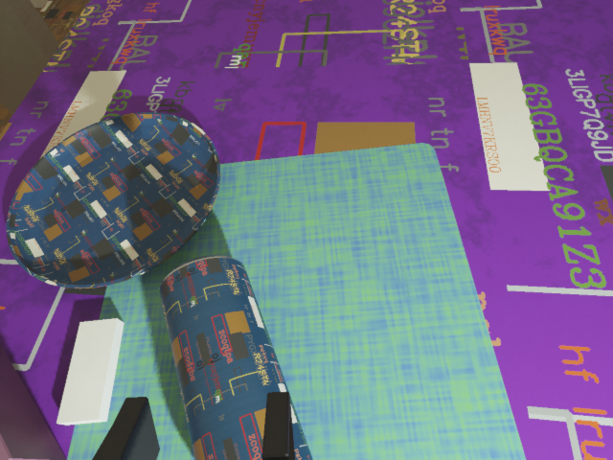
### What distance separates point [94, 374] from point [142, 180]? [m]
0.156 m.

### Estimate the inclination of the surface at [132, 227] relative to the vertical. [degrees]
90°.

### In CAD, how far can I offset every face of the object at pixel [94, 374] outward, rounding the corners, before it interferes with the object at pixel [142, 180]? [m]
0.022 m.

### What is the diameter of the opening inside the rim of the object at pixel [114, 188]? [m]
0.164 m.

